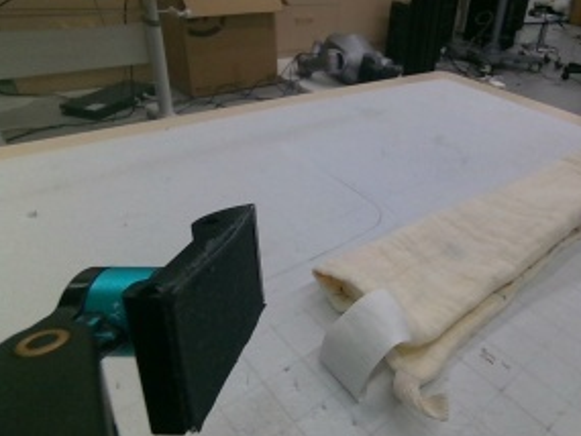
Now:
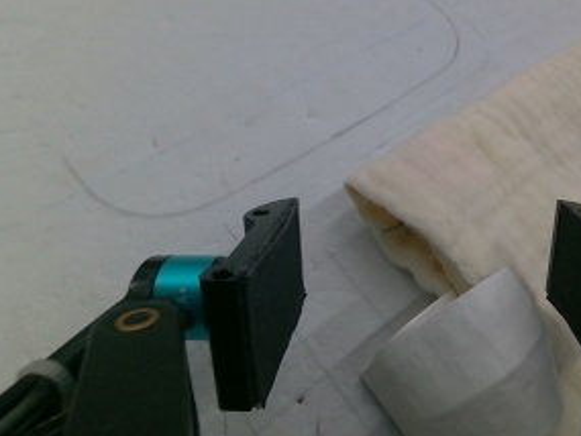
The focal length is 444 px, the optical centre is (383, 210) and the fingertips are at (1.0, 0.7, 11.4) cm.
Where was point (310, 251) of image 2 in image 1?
[294, 308]
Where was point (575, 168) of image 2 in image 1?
[435, 263]
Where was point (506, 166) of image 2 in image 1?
[397, 262]
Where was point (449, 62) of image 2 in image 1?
[375, 225]
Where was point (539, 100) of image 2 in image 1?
[417, 234]
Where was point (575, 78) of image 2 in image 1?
[438, 224]
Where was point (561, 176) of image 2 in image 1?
[427, 267]
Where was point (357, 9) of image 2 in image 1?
[324, 203]
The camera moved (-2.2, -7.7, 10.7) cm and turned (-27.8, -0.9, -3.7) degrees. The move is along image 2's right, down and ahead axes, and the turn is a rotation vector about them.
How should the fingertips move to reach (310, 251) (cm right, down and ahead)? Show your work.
In image 1: (294, 308)
Lens distortion: small
With the camera's turn undone = (294, 308) rotated by (27.8, 0.9, 3.7) degrees = (301, 82)
Shift in y = 82 - 251 = -169 px
Pixels from centre = 82 - 210 = -128 px
Depth = (focal length * move down - pixels from centre * move ahead) / shift = (444 * (-7.7) - (-128) * 10.7) / (-169) = (-3418.8 - (-1369.6)) / (-169) = -2049.2 / (-169) = 12.1 cm
Right of the camera = (x - centre x) * depth / focal length = (310 - 383) * 12.1 / 444 = -2.0 cm
Down from the camera = (y - centre y) * depth / focal length = (251 - 210) * 12.1 / 444 = 1.1 cm
From the fingertips = (right, down, depth) - fingertips = (-2.0, 1.1, 12.1) - (1.0, 0.7, 11.4) = (-3.0, 0.4, 0.7) cm
If I closed now, would that point be between the fingertips? maybe
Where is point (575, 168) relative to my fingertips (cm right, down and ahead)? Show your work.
In image 1: (435, 263)
Lens distortion: small
With the camera's turn undone = (435, 263) rotated by (27.8, 0.9, 3.7) degrees = (449, 44)
Shift in x = 449 - 575 = -126 px
Pixels from centre = 449 - 383 = 66 px
Depth = (focal length * move right - pixels from centre * move ahead) / shift = (444 * (-2.2) - 66 * 10.7) / (-126) = (-976.8 - 706.2) / (-126) = -1683 / (-126) = 13.4 cm
Right of the camera = (x - centre x) * depth / focal length = (575 - 383) * 13.4 / 444 = 5.8 cm
Down from the camera = (y - centre y) * depth / focal length = (168 - 210) * 13.4 / 444 = -1.3 cm
From the fingertips = (right, down, depth) - fingertips = (5.8, -1.3, 13.4) - (1.0, 0.7, 11.4) = (4.8, -2.0, 2.0) cm
If I closed now, would that point be between the fingertips? no
